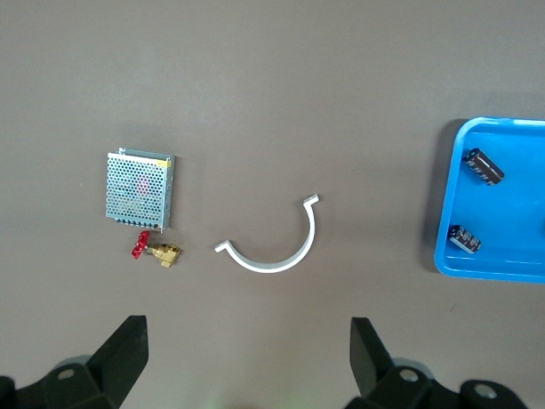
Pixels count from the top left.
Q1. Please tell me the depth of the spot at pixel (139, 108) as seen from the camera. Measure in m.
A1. 0.573 meters.

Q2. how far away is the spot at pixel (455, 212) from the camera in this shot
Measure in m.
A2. 0.587 meters.

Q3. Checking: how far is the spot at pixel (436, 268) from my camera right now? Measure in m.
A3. 0.612 meters.

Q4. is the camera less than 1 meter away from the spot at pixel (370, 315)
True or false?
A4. True.

